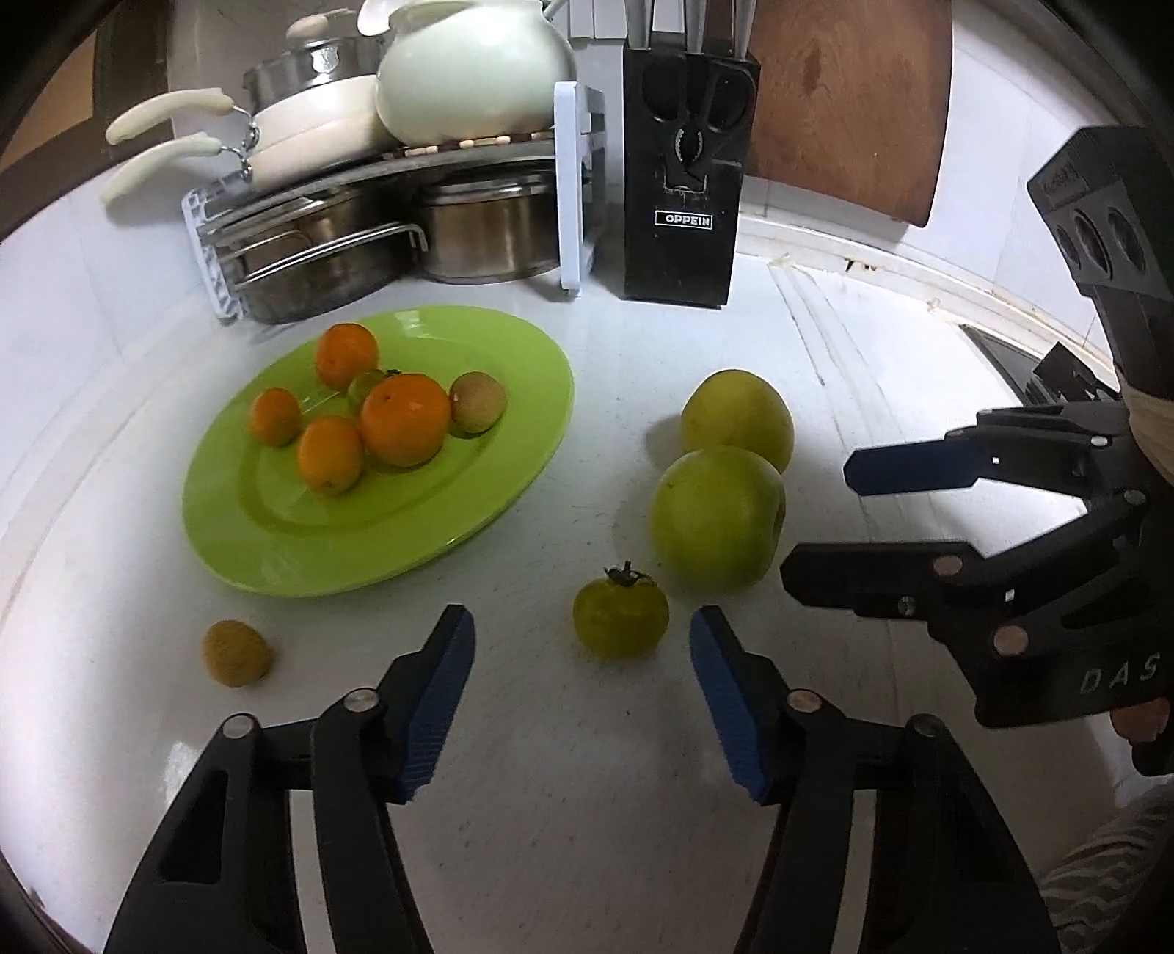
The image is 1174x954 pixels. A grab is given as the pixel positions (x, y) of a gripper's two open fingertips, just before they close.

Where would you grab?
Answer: [[621, 511], [795, 572]]

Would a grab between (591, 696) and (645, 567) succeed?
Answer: No

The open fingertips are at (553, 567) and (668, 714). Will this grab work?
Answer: Yes

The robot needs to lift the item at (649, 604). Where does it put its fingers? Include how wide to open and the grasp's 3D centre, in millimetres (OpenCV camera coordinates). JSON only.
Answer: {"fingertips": [[586, 570], [661, 691]], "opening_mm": 51, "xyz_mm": [13, 43, 144]}

